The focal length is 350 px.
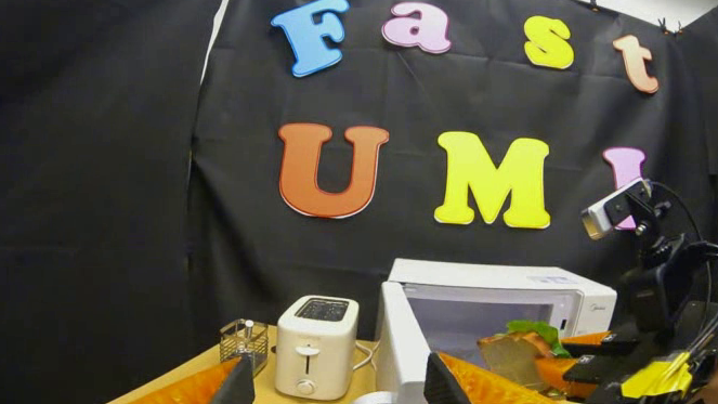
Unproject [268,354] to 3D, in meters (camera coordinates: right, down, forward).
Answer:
(-0.182, 0.348, 0.617)

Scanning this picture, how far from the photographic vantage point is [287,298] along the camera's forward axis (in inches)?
35.52

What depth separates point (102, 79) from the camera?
621 mm

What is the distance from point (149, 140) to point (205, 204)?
0.27m

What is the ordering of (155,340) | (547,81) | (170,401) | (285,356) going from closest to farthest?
(170,401) < (285,356) < (155,340) < (547,81)

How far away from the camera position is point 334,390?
0.46 m

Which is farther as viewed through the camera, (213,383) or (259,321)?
(259,321)

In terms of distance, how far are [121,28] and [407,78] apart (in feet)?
2.68

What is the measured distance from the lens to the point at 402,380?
19.4cm

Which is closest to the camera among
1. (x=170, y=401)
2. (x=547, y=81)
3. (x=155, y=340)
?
(x=170, y=401)

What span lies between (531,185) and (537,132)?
0.593 ft

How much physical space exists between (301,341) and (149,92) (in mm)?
791

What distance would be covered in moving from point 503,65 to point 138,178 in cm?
108.3

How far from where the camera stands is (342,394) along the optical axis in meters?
0.47

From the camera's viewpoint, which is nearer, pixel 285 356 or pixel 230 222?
pixel 285 356

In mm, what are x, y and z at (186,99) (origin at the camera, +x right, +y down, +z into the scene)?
(-495, -342, 875)

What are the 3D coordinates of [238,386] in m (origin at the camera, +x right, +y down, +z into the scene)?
(-0.048, 0.083, 0.114)

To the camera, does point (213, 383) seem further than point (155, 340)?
No

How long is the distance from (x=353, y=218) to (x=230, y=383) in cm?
80.0

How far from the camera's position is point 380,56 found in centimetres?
94.5

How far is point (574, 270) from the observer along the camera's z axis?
82.8 centimetres

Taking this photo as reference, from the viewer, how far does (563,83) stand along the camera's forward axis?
886 mm

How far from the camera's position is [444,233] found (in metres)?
0.89
